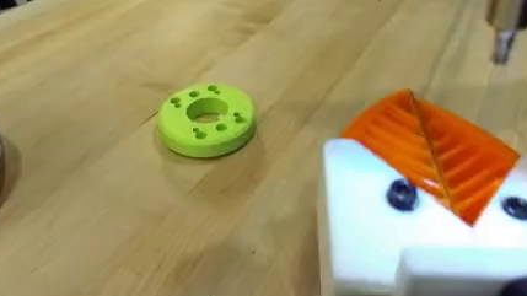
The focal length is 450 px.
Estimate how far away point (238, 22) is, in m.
0.60
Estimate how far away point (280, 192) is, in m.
0.36
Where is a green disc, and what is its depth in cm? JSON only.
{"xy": [205, 113], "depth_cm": 43.2}
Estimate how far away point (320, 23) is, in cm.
60.2
